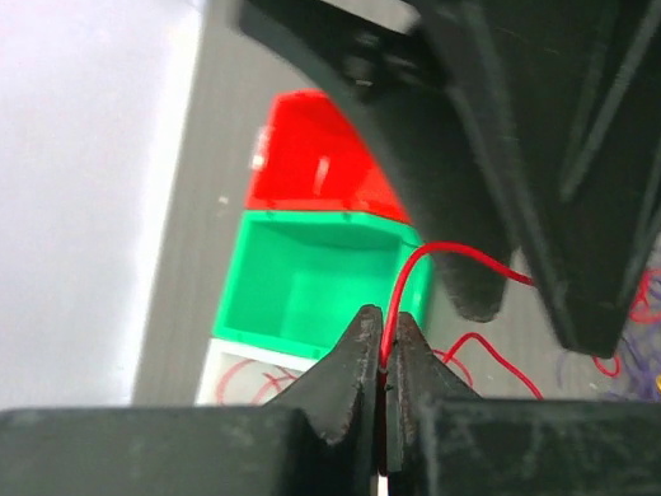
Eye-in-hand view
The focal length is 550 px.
How far is point (165, 318) from me, looking through this camera? Tell me briefly.
The distance between the lens and point (165, 318) is 68.7cm.
Find the difference in distance from the camera, point (201, 85) versus point (627, 88). Tell me briefly.
The camera's distance to point (201, 85) is greater than its distance to point (627, 88) by 67.6cm.
How far does point (107, 354) lie from the point of view of this shot? Tell me briefly.
In this image, the depth of point (107, 354) is roughly 69.2cm.
Which would the camera see as farther away: point (554, 213) or point (312, 122)? Tell me briefly.
As for point (554, 213) and point (312, 122), the farther away is point (312, 122).
